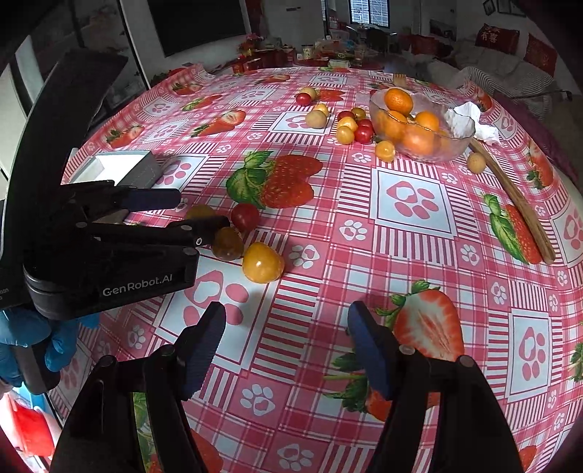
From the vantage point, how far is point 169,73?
137.6cm

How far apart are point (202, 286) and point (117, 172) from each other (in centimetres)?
27.4

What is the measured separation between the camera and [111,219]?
180mm

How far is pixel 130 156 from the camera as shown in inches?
8.89

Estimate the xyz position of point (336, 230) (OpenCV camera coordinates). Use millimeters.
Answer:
(36, -13, 157)

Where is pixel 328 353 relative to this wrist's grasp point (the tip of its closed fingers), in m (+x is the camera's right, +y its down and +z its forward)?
(0.022, 0.021, -0.016)

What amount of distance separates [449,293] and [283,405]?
124 millimetres

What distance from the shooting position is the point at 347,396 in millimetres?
98

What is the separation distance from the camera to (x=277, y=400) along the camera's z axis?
10.1 centimetres

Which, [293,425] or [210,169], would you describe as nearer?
[293,425]

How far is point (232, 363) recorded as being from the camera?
4.53 inches

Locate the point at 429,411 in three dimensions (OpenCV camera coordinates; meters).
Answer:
(0.082, 0.092, 0.082)

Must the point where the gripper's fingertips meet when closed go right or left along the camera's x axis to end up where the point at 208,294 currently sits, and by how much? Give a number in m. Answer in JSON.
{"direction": "left", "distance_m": 0.052}

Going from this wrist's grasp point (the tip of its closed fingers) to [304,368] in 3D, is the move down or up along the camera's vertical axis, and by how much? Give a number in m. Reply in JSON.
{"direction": "down", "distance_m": 0.029}

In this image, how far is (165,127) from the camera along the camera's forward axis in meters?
0.335

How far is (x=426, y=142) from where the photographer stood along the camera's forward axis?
0.160 meters

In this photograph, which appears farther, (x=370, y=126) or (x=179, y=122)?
(x=179, y=122)

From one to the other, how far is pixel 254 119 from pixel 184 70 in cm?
43.8

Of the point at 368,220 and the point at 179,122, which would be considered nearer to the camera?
the point at 368,220

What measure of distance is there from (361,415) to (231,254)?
12.6cm

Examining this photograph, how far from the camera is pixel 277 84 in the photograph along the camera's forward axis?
37.8 cm

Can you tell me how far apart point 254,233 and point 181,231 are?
60 mm

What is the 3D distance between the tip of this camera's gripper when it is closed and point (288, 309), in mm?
1

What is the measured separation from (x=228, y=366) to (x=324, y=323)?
61 mm

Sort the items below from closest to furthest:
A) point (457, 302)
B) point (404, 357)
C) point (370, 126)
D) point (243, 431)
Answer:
1. point (404, 357)
2. point (243, 431)
3. point (457, 302)
4. point (370, 126)

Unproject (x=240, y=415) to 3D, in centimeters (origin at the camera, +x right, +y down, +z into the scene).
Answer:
(-2.5, 9.3, 9.7)

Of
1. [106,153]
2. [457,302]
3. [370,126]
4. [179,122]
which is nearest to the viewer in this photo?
[457,302]
